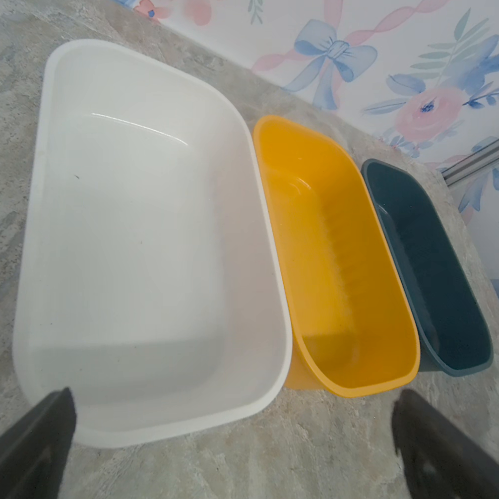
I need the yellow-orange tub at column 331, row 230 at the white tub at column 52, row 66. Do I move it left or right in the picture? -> left
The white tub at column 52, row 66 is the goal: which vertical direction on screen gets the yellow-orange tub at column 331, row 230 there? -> up
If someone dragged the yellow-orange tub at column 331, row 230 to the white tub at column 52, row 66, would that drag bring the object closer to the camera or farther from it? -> closer
